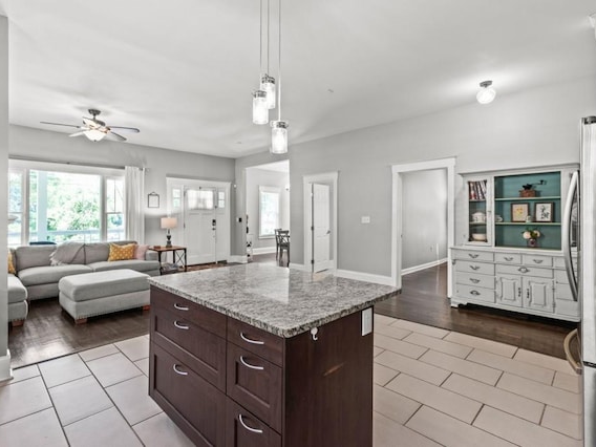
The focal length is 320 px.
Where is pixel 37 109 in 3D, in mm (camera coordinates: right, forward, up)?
(-3787, 4632, 1651)

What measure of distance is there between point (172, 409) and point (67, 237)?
557 centimetres

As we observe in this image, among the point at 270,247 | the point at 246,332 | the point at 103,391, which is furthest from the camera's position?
the point at 270,247

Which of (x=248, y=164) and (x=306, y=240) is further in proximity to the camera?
(x=248, y=164)

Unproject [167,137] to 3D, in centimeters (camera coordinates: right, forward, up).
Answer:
(-259, 637, 169)

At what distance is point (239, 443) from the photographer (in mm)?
1349

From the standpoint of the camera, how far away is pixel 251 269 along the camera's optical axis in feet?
8.03

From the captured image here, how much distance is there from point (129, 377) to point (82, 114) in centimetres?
418

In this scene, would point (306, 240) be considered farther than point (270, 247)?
No

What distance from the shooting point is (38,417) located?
1995 mm

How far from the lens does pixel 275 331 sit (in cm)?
115

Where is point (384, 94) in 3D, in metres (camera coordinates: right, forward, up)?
(1.10, 4.17, 1.64)

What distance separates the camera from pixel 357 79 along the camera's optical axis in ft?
12.1

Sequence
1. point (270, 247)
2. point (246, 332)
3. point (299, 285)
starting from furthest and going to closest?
point (270, 247) > point (299, 285) > point (246, 332)

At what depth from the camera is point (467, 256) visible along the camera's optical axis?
4.27 metres

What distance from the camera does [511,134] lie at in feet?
13.7

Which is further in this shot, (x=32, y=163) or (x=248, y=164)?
(x=248, y=164)

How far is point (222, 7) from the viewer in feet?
7.87

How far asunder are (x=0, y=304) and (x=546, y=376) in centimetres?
426

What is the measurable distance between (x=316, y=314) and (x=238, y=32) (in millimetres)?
2506

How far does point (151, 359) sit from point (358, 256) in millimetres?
4385

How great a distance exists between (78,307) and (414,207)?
6492mm

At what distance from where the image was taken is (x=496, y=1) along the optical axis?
7.88 ft
